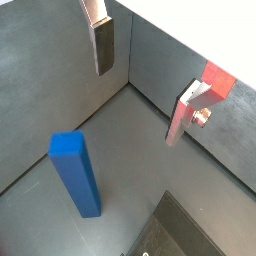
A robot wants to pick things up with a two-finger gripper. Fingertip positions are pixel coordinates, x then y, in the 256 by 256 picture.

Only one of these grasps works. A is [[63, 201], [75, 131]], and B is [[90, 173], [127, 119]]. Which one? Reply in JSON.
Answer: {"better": "A", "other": "finger_hits_object"}

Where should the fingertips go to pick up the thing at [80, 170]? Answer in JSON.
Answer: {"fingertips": [[40, 178], [105, 149]]}

